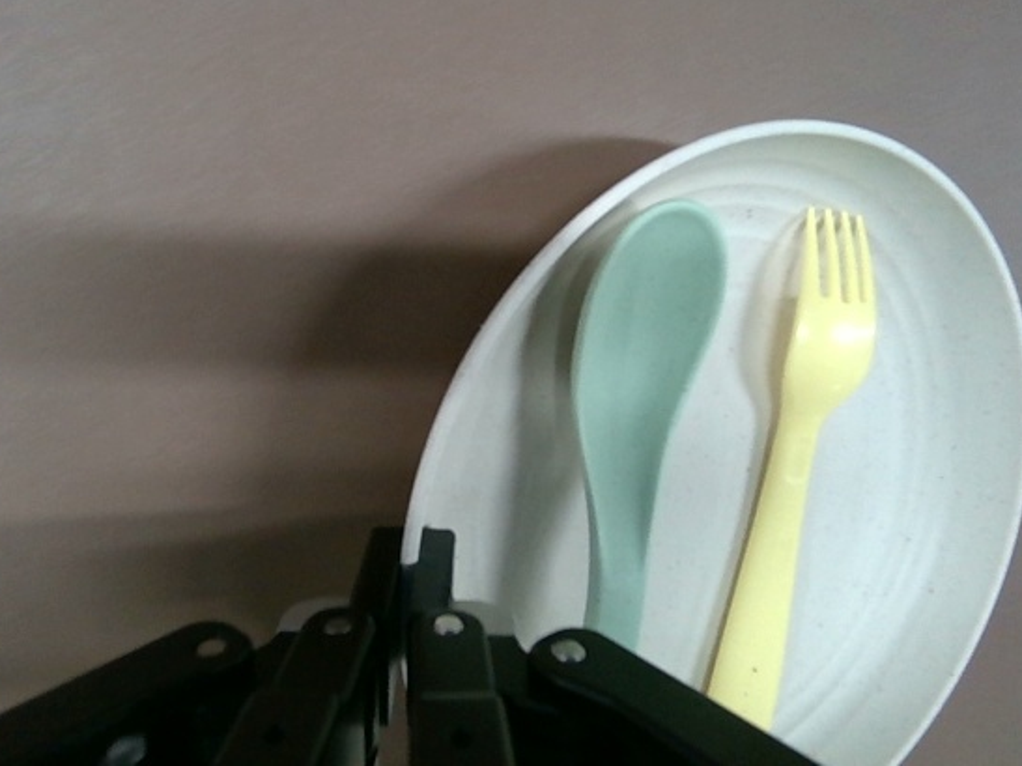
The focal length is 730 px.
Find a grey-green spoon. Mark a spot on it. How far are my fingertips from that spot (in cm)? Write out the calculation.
Where the fingertips would meet: pixel (410, 599), depth ~ 16.4 cm
Grey-green spoon: pixel (651, 307), depth ~ 15.9 cm
Ahead = object depth - fingertip depth = 15.9 - 16.4 = -0.5 cm
Right of the fingertips ~ 5.3 cm
Down from the fingertips ~ -6.6 cm
Total distance = sqrt(ahead**2 + right**2 + down**2) = sqrt((-0.5)**2 + 5.3**2 + (-6.6)**2) = 8.5 cm
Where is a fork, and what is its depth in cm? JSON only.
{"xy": [830, 350], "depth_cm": 18.3}
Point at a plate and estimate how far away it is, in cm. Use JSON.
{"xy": [922, 458], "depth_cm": 21.2}
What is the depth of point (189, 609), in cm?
16.8
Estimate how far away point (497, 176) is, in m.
0.179
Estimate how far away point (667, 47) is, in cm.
19.0
